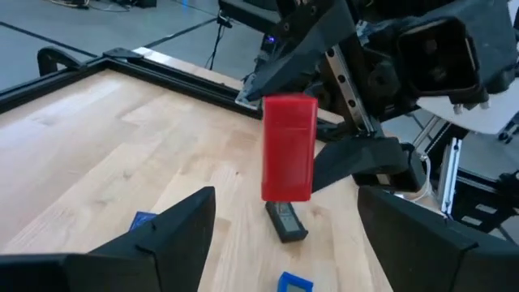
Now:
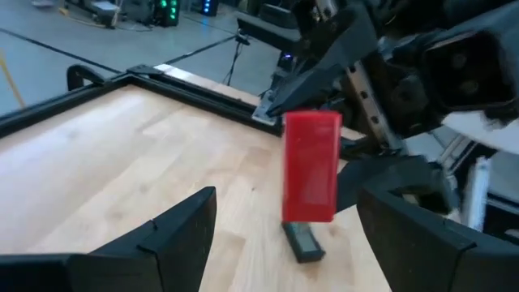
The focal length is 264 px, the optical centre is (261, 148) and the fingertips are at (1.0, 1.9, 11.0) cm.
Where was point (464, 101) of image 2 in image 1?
[433, 86]
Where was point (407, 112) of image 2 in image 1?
[381, 96]
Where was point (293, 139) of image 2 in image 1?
[271, 124]
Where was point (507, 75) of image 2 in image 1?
[474, 61]
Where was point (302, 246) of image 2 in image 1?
[286, 227]
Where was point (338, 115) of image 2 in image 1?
[314, 100]
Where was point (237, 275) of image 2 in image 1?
[223, 256]
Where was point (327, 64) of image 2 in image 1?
[305, 49]
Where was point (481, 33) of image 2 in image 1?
[449, 21]
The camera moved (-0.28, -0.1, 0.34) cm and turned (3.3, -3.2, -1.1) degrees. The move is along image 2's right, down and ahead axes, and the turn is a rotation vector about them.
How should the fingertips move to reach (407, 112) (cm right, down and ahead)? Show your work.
Same point in image 1: (381, 96)
Lens distortion: small
Without the rotation = (381, 96) rotated by (-3.3, 3.2, 1.1) degrees = (399, 113)
Shift in x = 399 - 407 = -8 px, too small to triangulate
Depth by eye ≈ 18.0 cm
Right of the camera ≈ 10.1 cm
Down from the camera ≈ -2.5 cm
From the fingertips = (right, down, depth) - fingertips = (10.1, -2.5, 18.0) - (1.0, 1.9, 11.0) = (9.1, -4.4, 7.0) cm
Is that point where the fingertips would close? no
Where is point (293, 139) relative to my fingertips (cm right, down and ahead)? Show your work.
Same point in image 1: (271, 124)
Lens distortion: small
Without the rotation = (271, 124) rotated by (-3.3, 3.2, 1.1) degrees = (286, 140)
Shift in x = 286 - 293 = -7 px, too small to triangulate
Depth by eye ≈ 13.1 cm
Right of the camera = (x - centre x) × depth / focal length = (293 - 261) × 13.1 / 264 = 1.6 cm
Down from the camera = (y - centre y) × depth / focal length = (139 - 148) × 13.1 / 264 = -0.4 cm
From the fingertips = (right, down, depth) - fingertips = (1.6, -0.4, 13.1) - (1.0, 1.9, 11.0) = (0.6, -2.3, 2.1) cm
Is that point where the fingertips would close? no
